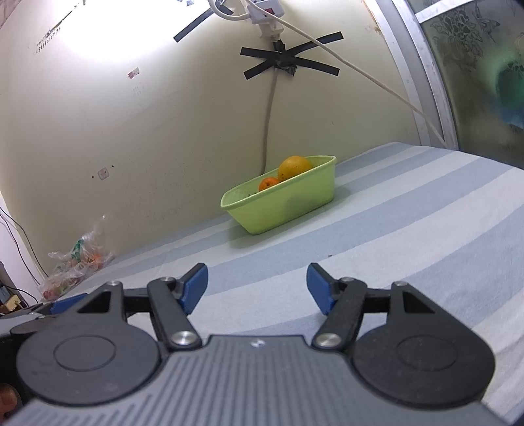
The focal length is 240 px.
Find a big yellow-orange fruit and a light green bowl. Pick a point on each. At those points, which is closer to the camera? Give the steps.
Big yellow-orange fruit: pixel (295, 164), depth ≈ 37.8 cm
Light green bowl: pixel (259, 212), depth ≈ 30.2 cm
Comparison: 30.2 < 37.8
Closer to the camera: light green bowl
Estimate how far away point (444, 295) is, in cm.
10.9
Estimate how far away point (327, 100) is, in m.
0.447
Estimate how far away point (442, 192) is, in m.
0.200
